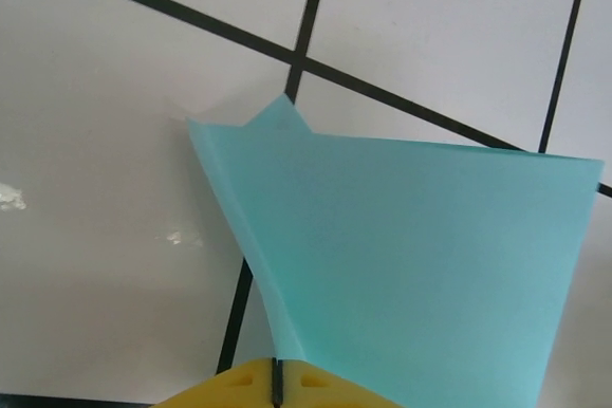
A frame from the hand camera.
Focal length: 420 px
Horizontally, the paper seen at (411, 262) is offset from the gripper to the right.
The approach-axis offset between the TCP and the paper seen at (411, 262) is 4cm.
